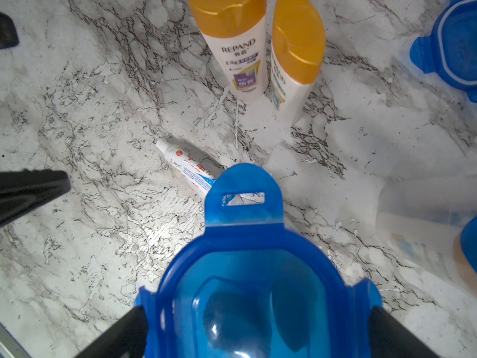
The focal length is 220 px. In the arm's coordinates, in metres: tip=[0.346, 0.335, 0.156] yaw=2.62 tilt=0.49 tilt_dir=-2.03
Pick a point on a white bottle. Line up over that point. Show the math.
White bottle: at (232, 21)
Spot straight below the gripper: (260, 321)
Gap right in the image ≈ -0.017 m
Gap up in the image ≈ 0.141 m
Image right, in the arm's axes = (cos(yaw), sin(yaw)) = (cos(2.62), sin(2.62)) = (-0.867, 0.498)
Image up, in the arm's axes = (-sin(yaw), cos(yaw)) = (-0.498, -0.867)
Move = gap right × image right + gap up × image up = -0.017 × (-0.867, 0.498) + 0.141 × (-0.498, -0.867) = (-0.055, -0.131) m
Target = tip + move = (0.346, 0.335) + (-0.055, -0.131) = (0.291, 0.204) m
Length of the move = √((-0.055)² + (-0.131)²) = 0.142 m
Lined up before the move (within 0.02 m)? 0.142 ≥ 0.02, so no
